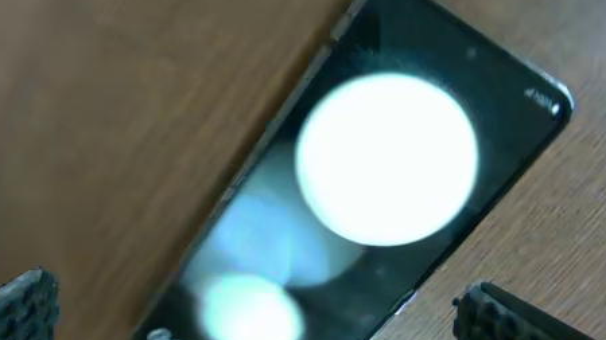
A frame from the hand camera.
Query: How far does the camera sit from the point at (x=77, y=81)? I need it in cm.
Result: 15.8
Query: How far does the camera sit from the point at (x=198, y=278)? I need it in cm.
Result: 16.9
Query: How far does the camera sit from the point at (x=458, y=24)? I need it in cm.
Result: 13.9
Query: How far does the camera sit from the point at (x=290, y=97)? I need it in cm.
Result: 15.0
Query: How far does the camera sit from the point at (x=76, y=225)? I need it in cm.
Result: 17.4
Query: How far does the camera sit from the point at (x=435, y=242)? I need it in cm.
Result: 15.8
